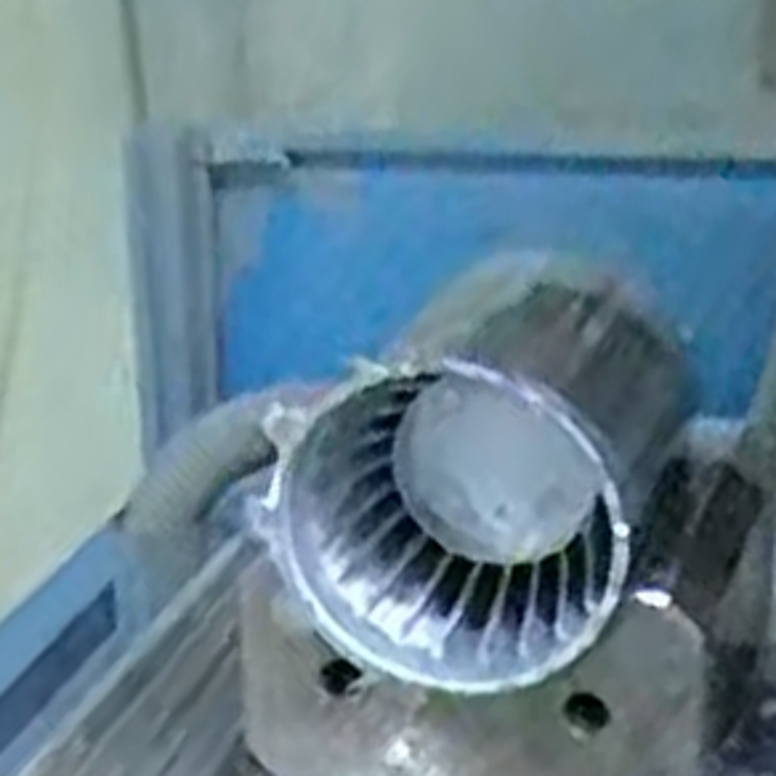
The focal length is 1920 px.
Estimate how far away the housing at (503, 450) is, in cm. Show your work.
Endpoints: (329, 647), (660, 318)
Real size ≈ 12.9 cm
Size in pixels = √((660 - 329)² + (647 - 318)²) = 467 px
Distance = focal length × real size / size in pixels = 1920 × 12.9 / 467 = 53.0 cm
